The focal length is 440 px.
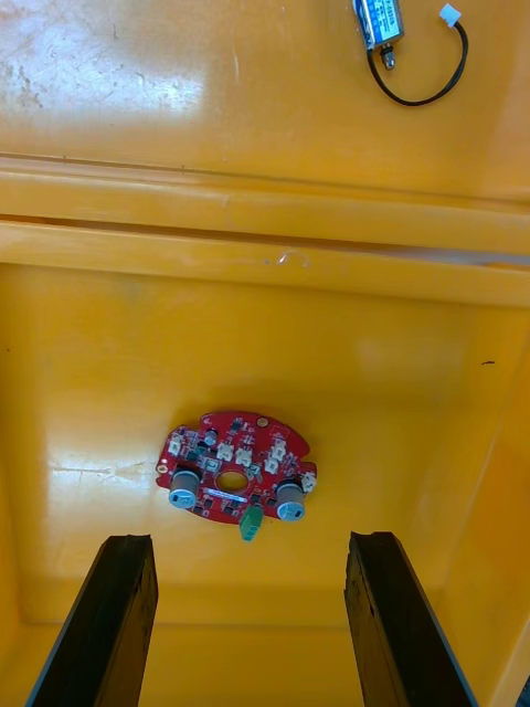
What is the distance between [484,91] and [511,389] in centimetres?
16.0

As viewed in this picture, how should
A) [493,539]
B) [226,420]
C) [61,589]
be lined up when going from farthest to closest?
[61,589] > [493,539] > [226,420]

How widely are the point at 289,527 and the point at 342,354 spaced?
0.124m

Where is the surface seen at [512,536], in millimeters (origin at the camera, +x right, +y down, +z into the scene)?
(152, 113, 252)

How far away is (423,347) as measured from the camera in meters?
0.241

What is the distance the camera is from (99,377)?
23.7 cm

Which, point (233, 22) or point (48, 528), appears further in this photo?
point (48, 528)

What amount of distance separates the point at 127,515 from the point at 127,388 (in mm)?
89

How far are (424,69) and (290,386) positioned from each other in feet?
0.547

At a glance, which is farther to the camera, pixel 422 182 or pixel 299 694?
pixel 299 694

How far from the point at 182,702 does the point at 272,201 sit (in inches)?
12.13

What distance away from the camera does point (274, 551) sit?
0.945 ft

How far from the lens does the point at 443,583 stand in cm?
30.9

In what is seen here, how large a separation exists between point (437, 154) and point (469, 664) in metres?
0.324

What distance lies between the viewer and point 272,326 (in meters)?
0.232

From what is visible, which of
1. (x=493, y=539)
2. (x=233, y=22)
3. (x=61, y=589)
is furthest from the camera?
(x=61, y=589)

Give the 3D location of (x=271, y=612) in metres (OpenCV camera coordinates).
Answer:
(0.012, 0.193, 0.308)

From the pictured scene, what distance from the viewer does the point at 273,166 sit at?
0.206 metres

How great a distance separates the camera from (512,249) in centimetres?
20.4

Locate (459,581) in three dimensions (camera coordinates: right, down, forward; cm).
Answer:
(14.3, 16.6, 29.9)

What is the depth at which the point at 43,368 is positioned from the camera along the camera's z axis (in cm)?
23.4

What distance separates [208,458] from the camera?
0.248 meters

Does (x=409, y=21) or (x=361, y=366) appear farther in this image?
(x=361, y=366)
